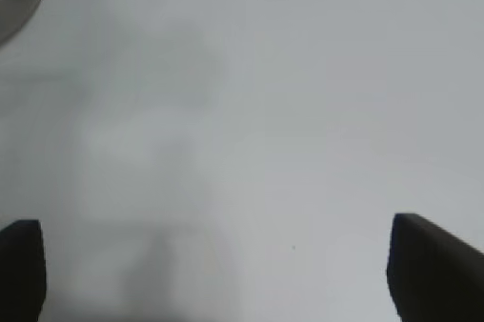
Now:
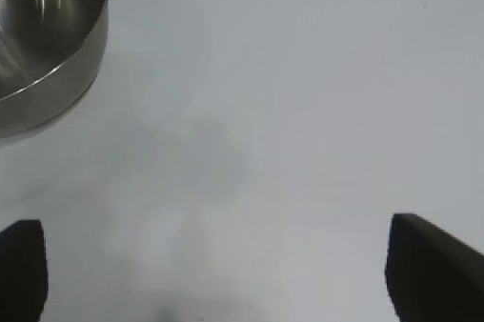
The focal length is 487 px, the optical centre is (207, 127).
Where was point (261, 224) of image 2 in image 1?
[226, 152]
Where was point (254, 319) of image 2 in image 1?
[220, 245]
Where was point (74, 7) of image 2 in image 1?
out of view
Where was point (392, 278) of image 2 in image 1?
on the gripper
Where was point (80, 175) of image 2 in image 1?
[36, 107]
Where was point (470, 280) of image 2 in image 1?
on the gripper
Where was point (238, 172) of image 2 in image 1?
[202, 99]
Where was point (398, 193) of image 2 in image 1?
[362, 115]
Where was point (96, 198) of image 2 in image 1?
[56, 131]
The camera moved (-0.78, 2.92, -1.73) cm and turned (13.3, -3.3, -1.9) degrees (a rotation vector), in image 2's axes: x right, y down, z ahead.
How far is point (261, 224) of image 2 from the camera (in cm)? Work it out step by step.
Same point in image 1: (226, 152)
Lens distortion: small
Corrected for the turn = (226, 152) rotated by (-13.3, 3.3, 1.9) degrees = (253, 270)
Shift in y = 270 - 224 = 46 px
Pixels from centre = 270 - 127 = 143 px
Depth = (focal length × move down - pixels from centre × move ahead) / shift = (487 × 2.92 - 143 × (-1.73)) / 46 = (1422.04 - (-247.39)) / 46 = 1669.43 / 46 = 36.3 cm
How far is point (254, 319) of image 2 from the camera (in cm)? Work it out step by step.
Same point in image 1: (220, 245)
Lens distortion: small
Corrected for the turn = (220, 245) rotated by (-13.3, 3.3, 1.9) degrees = (244, 376)
Shift in y = 376 - 319 = 57 px
Pixels from centre = 376 - 127 = 249 px
Depth = (focal length × move down - pixels from centre × move ahead) / shift = (487 × 2.92 - 249 × (-1.73)) / 57 = (1422.04 - (-430.77)) / 57 = 1852.81 / 57 = 32.5 cm
